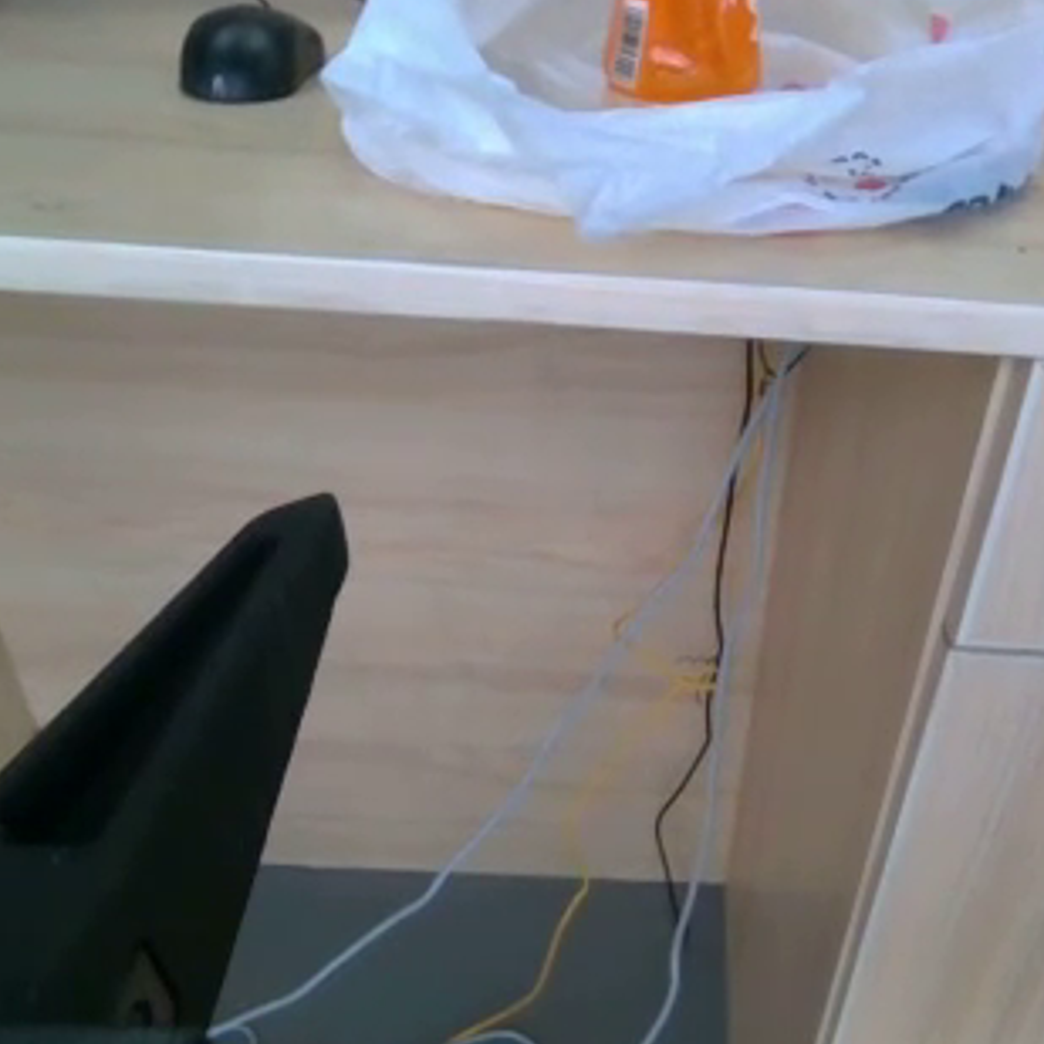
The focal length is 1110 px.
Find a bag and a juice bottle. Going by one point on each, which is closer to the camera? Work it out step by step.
Bag: at (886, 133), depth ≈ 38.9 cm
Juice bottle: at (684, 52), depth ≈ 46.1 cm
Comparison: 38.9 < 46.1
Closer to the camera: bag
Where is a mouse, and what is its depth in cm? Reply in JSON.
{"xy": [248, 59], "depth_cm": 49.3}
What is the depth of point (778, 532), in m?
0.933
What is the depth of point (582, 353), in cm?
87.9
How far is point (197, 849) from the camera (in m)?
0.091
